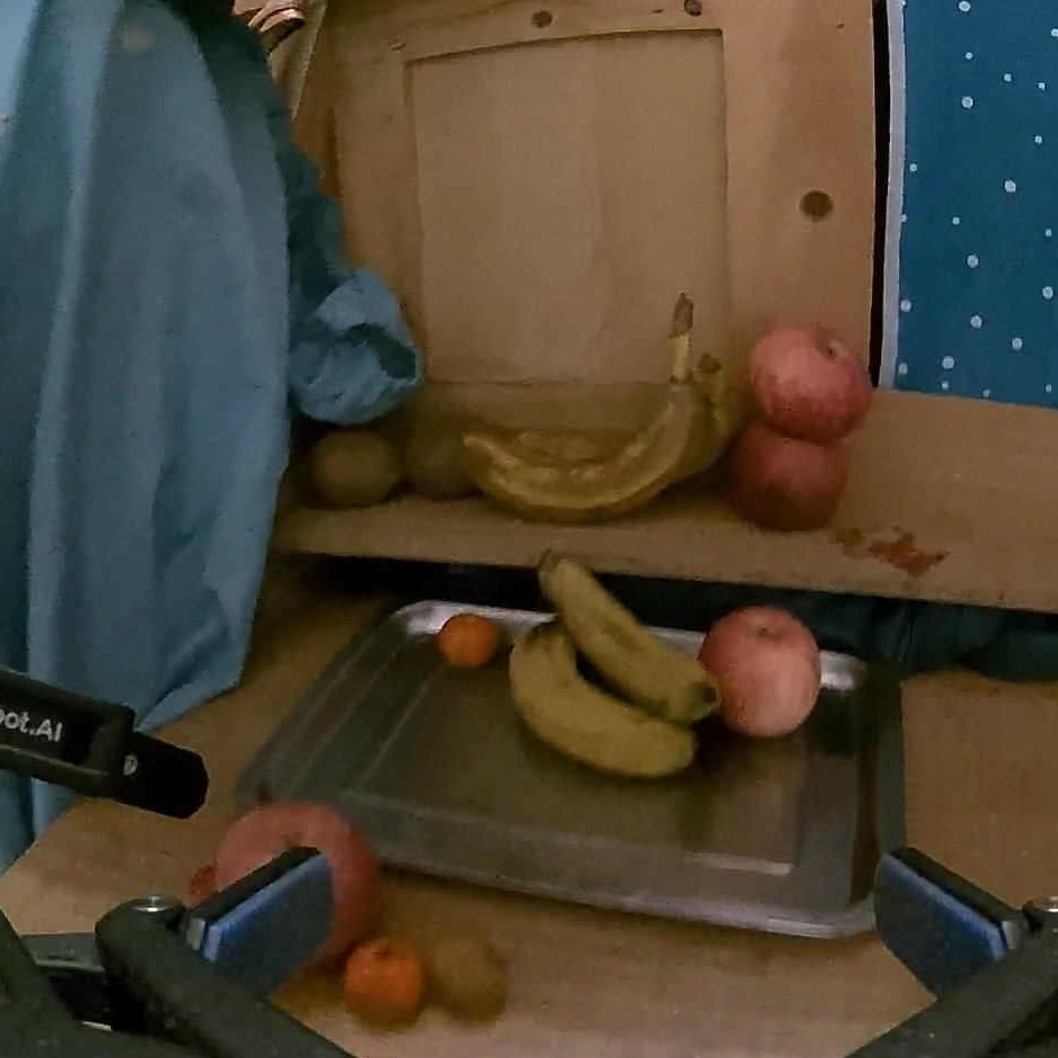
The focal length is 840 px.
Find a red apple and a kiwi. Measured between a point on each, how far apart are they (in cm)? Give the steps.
Red apple: pixel (759, 653), depth ≈ 38.6 cm
Kiwi: pixel (355, 466), depth ≈ 49.7 cm
Difference in the image plane ≈ 25.6 cm
Depth difference = 49.7 - 38.6 = 11.1 cm
Distance = sqrt(difference in the image plane^2 + depth difference^2) = sqrt(25.6^2 + 11.1^2) = 27.9 cm
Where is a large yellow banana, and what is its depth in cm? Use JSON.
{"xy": [616, 739], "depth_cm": 37.9}
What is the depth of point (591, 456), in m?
0.49
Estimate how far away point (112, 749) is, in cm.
14.7
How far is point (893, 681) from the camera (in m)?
0.42
